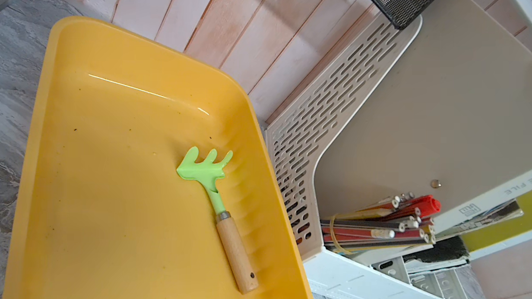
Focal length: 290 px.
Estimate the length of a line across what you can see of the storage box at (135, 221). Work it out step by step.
True size ≈ 24.6 cm
Edge pixels: (16, 203), (296, 247)
Size in pixels = √((296 − 16)² + (247 − 203)²) = 283 px
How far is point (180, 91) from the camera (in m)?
0.418
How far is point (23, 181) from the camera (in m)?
0.194
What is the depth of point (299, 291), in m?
0.289
